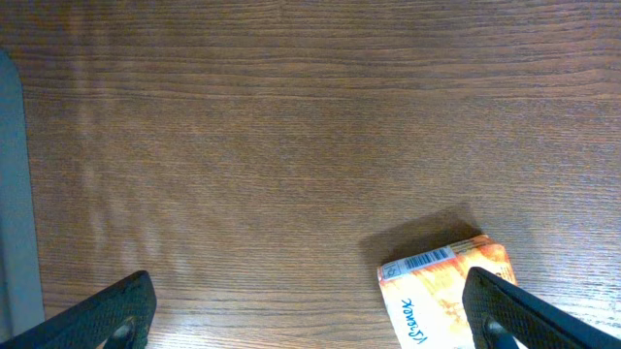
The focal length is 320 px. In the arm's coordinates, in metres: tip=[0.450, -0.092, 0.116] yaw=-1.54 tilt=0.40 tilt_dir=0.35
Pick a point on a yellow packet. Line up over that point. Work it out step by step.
Yellow packet: at (423, 277)
Going straight down, the gripper lands at: (332, 210)
Gap right in the picture ≈ 0.056 m
Gap up in the picture ≈ -0.035 m
Picture right, in the arm's axes = (cos(yaw), sin(yaw)) = (cos(-1.54), sin(-1.54)) = (0.031, -1.000)
Picture up, in the arm's axes = (-sin(yaw), cos(yaw)) = (1.000, 0.031)
Move = gap right · picture right + gap up · picture up = 0.056 · (0.031, -1.000) + (-0.035) · (1.000, 0.031) = (-0.033, -0.057) m
New position = tip + move = (0.450, -0.092) + (-0.033, -0.057) = (0.417, -0.149) m
Length of the move = √((-0.033)² + (-0.057)²) = 0.066 m
Lined up to begin with (within 0.02 m)? 0.066 ≥ 0.02, so no
